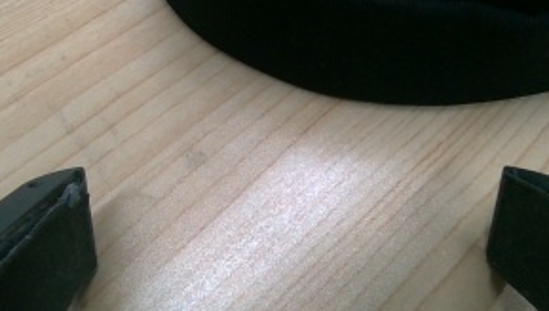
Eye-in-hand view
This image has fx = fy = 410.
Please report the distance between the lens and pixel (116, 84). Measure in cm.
approx. 12.0 centimetres
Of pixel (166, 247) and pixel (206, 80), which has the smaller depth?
pixel (166, 247)
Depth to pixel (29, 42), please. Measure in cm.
approx. 12.6 centimetres
